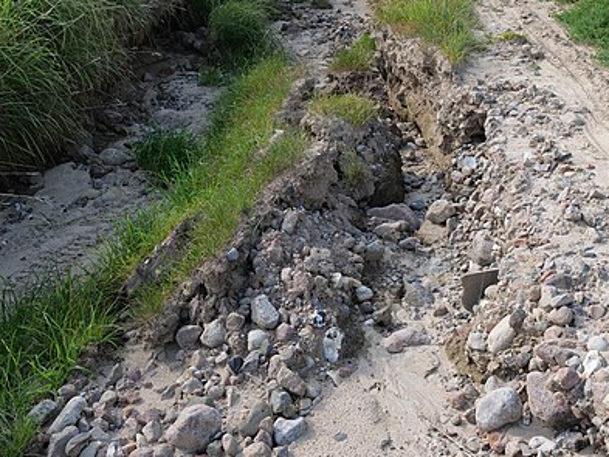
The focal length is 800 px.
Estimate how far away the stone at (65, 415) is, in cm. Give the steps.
Edge pixels: (81, 395), (50, 435)
True span ≈ 20.1 cm
Apparent span = √((81 - 50)² + (435 - 395)²) = 51 px
Distance = focal length × true span / apparent span = 800 × 20.1 / 51 = 315.3 cm
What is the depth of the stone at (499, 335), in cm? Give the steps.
Edge pixels: (487, 351), (515, 323)
True span ≈ 16.3 cm
Apparent span = √((515 - 487)² + (351 - 323)²) = 40 px
Distance = focal length × true span / apparent span = 800 × 16.3 / 40 = 326.0 cm
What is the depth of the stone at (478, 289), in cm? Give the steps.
Edge pixels: (497, 269), (463, 306)
True span ≈ 23.7 cm
Apparent span = √((497 - 463)² + (306 - 269)²) = 50 px
Distance = focal length × true span / apparent span = 800 × 23.7 / 50 = 379.2 cm
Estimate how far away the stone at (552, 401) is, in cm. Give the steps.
Edge pixels: (530, 372), (562, 429)
True span ≈ 24.1 cm
Apparent span = √((562 - 530)² + (429 - 372)²) = 65 px
Distance = focal length × true span / apparent span = 800 × 24.1 / 65 = 296.6 cm
